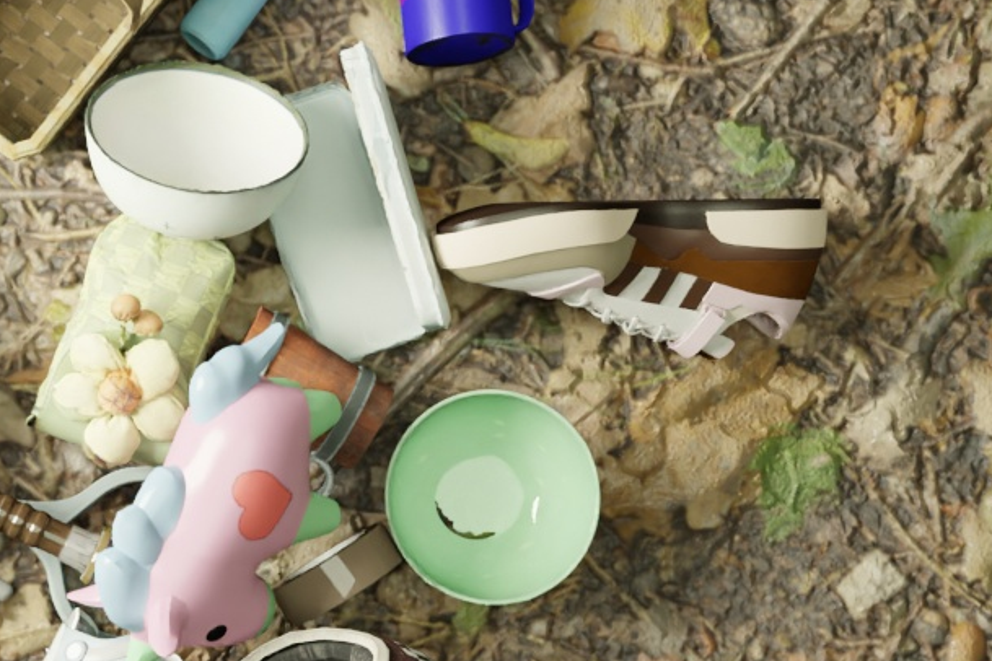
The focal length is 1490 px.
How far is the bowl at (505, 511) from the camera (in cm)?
106.7
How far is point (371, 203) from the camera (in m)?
1.010
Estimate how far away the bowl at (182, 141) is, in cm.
103.9
